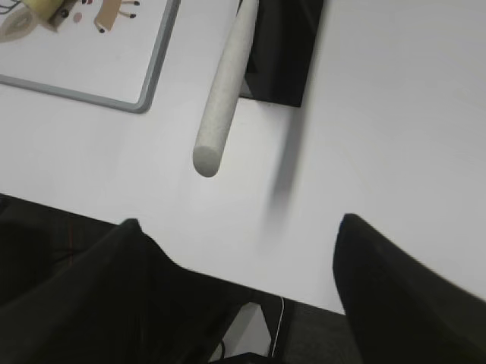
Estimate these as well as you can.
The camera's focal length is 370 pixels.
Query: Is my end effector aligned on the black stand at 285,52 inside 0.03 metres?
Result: No.
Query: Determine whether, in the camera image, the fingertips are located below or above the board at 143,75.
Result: In the camera image, the fingertips are below the board at 143,75.
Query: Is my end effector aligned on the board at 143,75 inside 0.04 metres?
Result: No.
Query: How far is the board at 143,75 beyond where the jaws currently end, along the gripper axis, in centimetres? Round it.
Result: 31 centimetres or so.
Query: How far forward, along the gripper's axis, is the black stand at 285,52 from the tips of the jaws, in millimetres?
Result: That'd be 296 millimetres.
